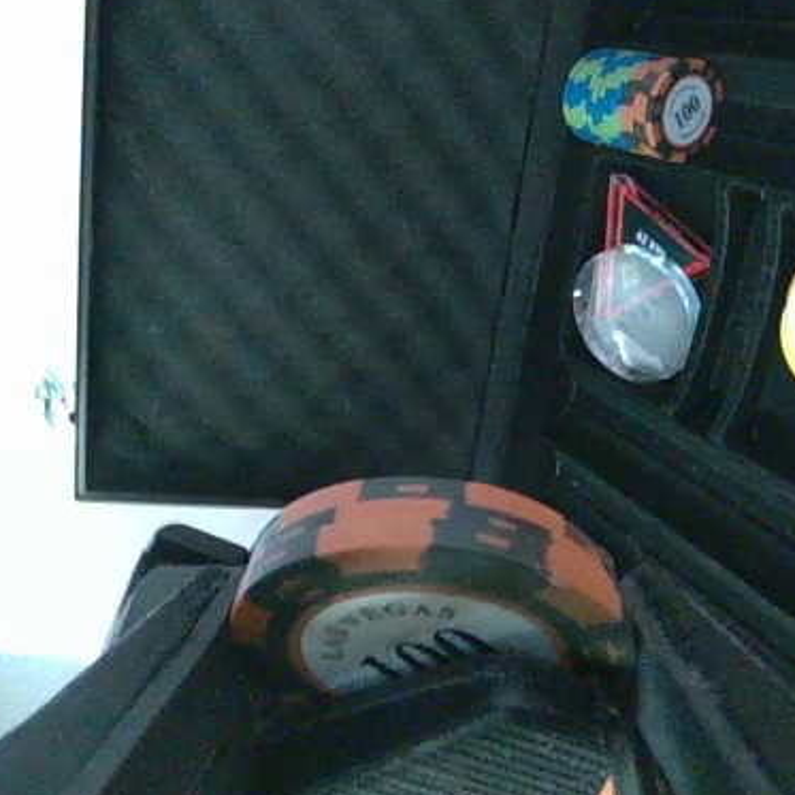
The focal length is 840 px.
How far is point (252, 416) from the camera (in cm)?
41.5
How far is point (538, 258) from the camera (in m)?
0.41
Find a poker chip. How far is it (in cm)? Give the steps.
Position in the image: (380, 580)
Edge pixels: (236, 595), (610, 563)
Size in pixels = √((610 − 236)² + (595 − 563)²) = 375 px
Actual size ≈ 3.7 cm
Distance from the camera = focal length × actual size / size in pixels = 840 × 3.7 / 375 = 8.3 cm
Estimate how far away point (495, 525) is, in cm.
7.8
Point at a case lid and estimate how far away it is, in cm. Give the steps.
Position in the image: (314, 67)
Edge pixels: (83, 159), (553, 175)
Size in pixels = √((553 − 83)² + (175 − 159)²) = 470 px
Actual size ≈ 21.2 cm
Distance from the camera = focal length × actual size / size in pixels = 840 × 21.2 / 470 = 37.9 cm
